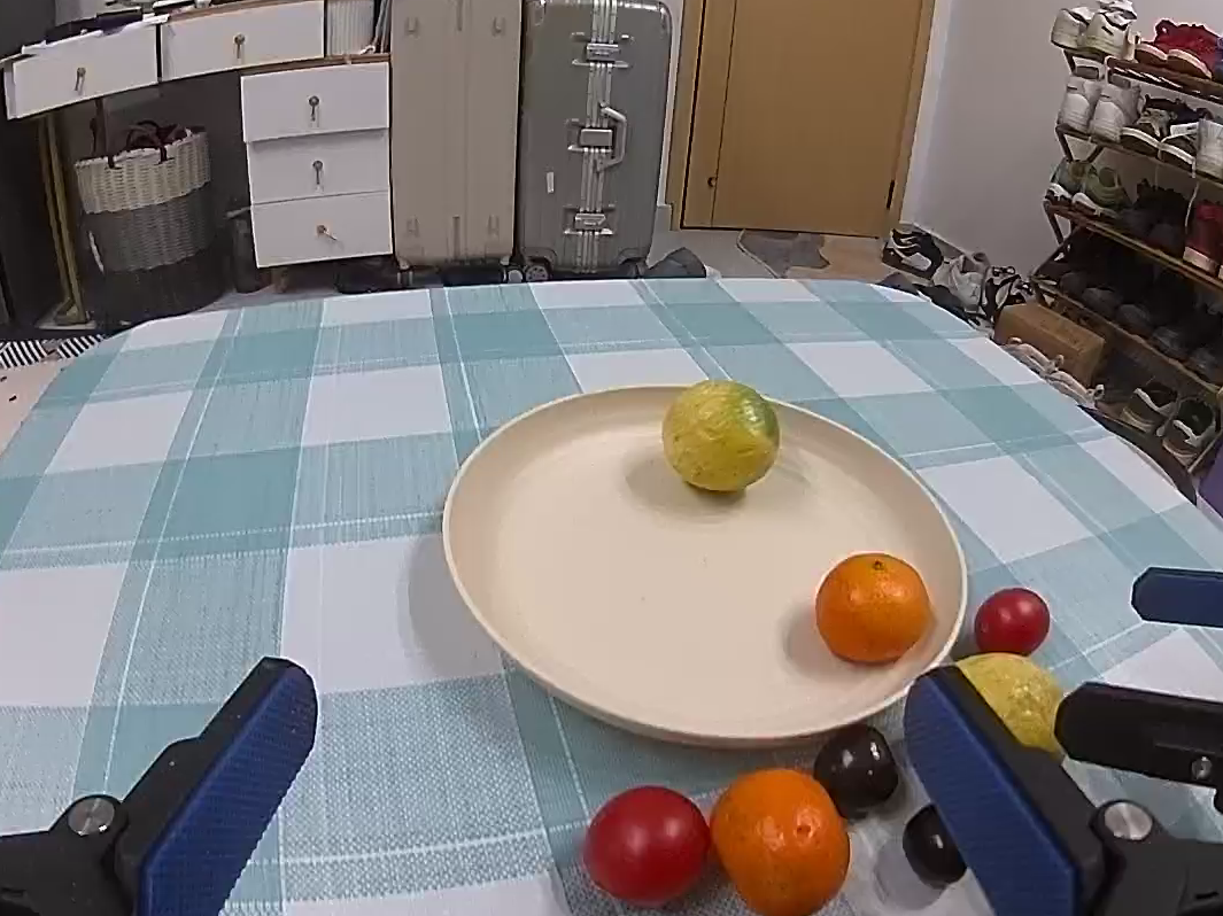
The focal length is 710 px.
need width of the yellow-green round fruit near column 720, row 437 4.9 cm
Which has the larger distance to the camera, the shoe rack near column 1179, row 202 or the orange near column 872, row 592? the shoe rack
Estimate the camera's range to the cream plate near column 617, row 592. 25.5 cm
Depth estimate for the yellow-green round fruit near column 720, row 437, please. 28.2 cm
